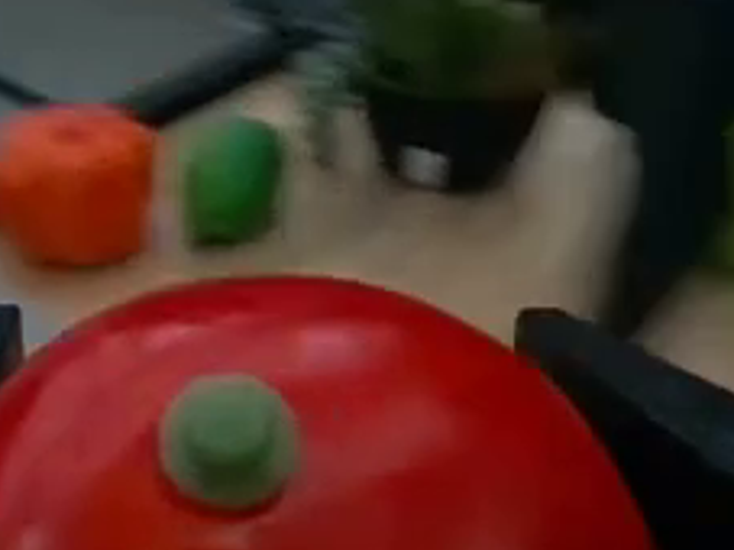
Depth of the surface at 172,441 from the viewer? 65 mm
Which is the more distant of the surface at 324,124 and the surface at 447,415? the surface at 324,124
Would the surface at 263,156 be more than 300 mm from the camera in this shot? yes
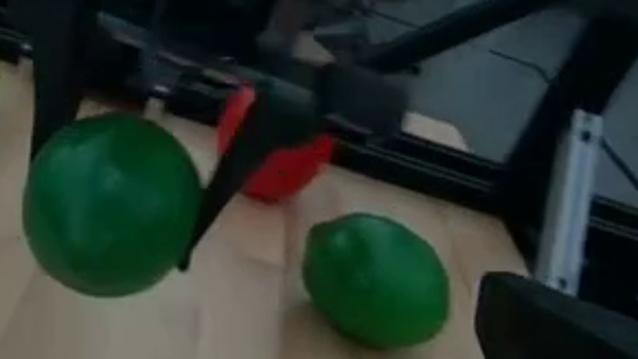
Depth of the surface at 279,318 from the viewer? 405 mm
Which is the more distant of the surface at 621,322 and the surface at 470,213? the surface at 470,213
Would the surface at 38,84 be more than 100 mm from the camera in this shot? yes
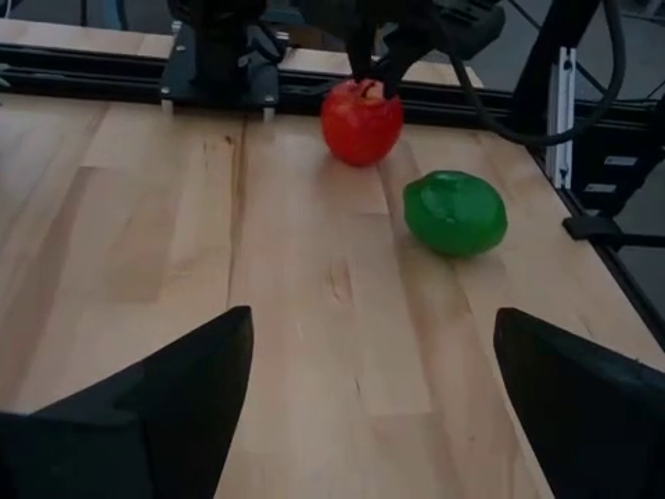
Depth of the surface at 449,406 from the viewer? 287 mm
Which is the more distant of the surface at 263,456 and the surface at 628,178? the surface at 628,178
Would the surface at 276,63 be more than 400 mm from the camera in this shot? yes
